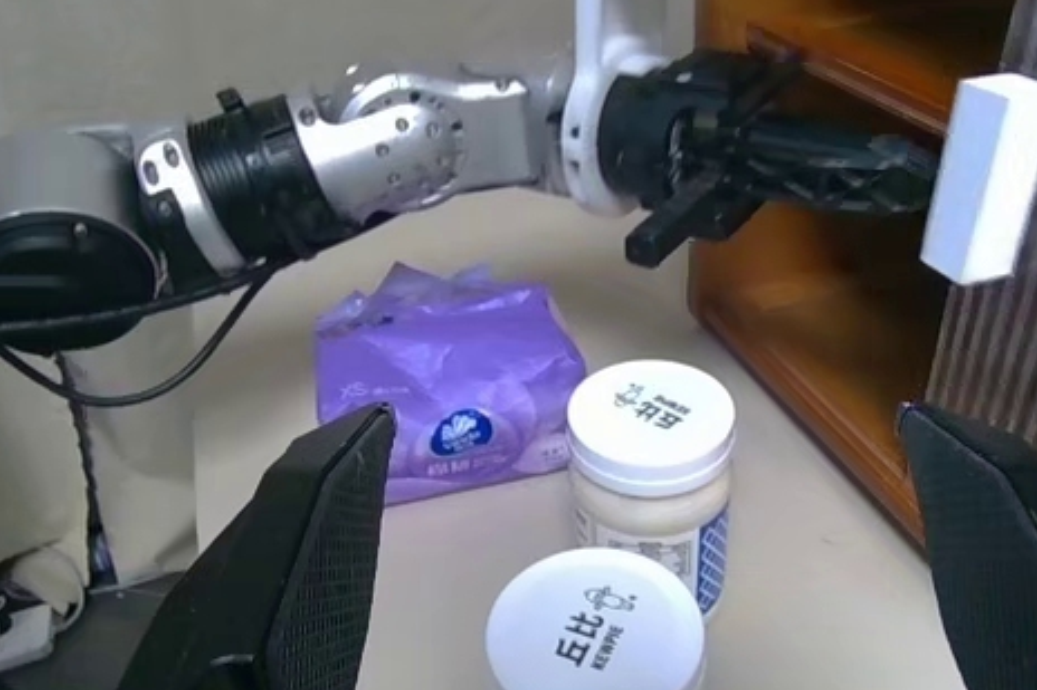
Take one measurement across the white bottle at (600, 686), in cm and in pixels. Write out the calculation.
True size ~ 4.4 cm
Edges: (495, 686), (702, 686)
Size in pixels = 702 - 495 = 207 px
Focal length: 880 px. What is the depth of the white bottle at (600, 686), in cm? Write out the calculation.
Distance from the camera = focal length * true size / size in pixels = 880 * 4.4 / 207 = 18.7 cm
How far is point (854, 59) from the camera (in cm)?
31.2
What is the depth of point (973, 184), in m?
0.224
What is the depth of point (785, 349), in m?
0.395
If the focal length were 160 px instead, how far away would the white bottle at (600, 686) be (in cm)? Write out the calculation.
Distance from the camera = focal length * true size / size in pixels = 160 * 4.4 / 207 = 3.4 cm
